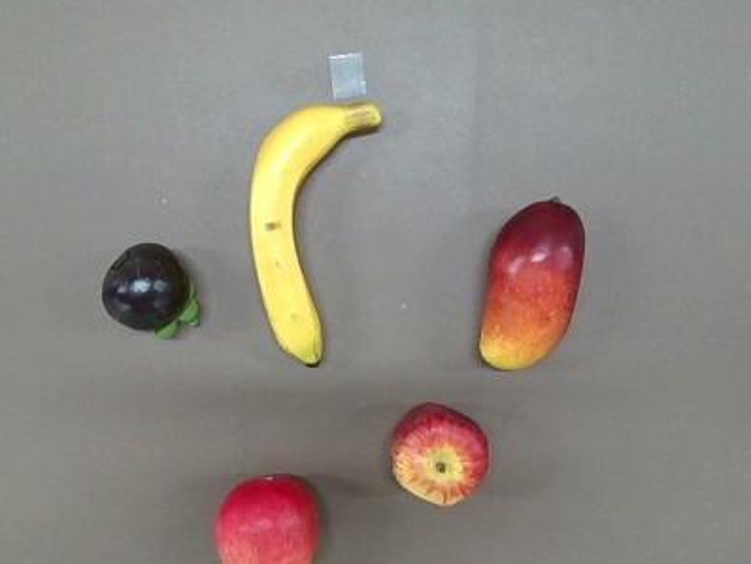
Q: Cropping steadily from the left border, which object starts losing pixels first: the banana located at (289, 231) or the apple located at (440, 453)? Return JSON.
A: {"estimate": "the banana"}
Q: To grab the apple located at (440, 453) from the side while staying clear of the banana located at (289, 231), approach from its right or left side, camera's view? Return JSON.
A: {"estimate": "right"}
Q: If a level laser beam moves downward across the image from its top, which of the banana located at (289, 231) or the apple located at (440, 453) does it cross first? Return JSON.
A: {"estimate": "the banana"}
Q: Trimming the picture strip by strip from its bottom, does the banana located at (289, 231) survive longer than the apple located at (440, 453)? Return JSON.
A: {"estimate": "yes"}
